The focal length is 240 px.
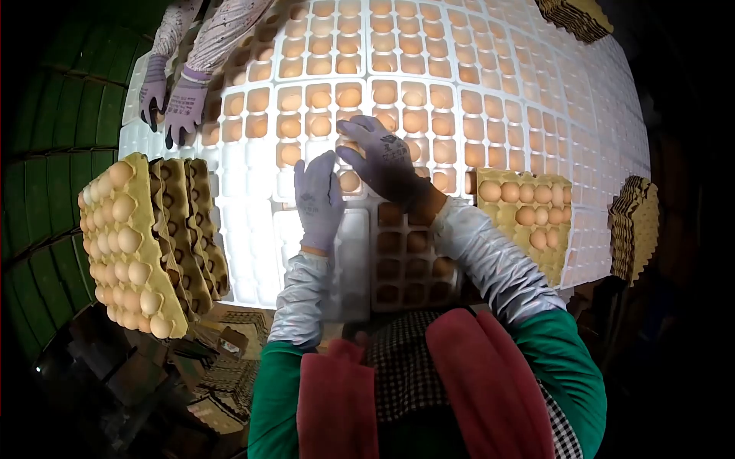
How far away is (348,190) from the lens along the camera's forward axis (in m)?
0.46

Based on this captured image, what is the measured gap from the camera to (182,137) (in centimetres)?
34.9

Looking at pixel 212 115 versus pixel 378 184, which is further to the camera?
pixel 212 115

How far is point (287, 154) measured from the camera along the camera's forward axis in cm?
44.0

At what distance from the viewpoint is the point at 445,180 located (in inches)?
18.61

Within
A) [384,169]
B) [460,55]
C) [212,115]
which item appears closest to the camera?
[384,169]

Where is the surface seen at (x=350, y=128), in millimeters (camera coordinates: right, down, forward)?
(-10, -140, 317)

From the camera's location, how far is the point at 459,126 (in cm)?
40.3

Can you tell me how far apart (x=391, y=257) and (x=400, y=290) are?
0.255 feet

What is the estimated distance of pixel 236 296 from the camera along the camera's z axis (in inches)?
18.50

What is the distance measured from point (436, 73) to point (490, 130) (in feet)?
0.54

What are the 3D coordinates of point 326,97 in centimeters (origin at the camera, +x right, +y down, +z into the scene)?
(-6.3, -26.2, 42.7)

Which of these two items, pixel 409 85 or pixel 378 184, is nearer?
pixel 378 184

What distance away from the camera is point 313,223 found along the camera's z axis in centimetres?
39.0

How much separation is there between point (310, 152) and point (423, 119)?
239mm

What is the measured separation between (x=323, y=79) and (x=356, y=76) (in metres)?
0.06

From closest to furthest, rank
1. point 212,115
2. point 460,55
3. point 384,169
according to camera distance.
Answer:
point 384,169
point 460,55
point 212,115

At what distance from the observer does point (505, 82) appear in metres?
0.38

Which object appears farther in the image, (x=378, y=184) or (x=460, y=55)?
(x=460, y=55)

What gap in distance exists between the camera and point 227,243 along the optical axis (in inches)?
17.66

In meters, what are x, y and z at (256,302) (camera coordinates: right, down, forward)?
(-0.226, 0.170, 0.473)

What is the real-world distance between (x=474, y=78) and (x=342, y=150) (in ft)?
1.13

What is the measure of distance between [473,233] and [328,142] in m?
0.29
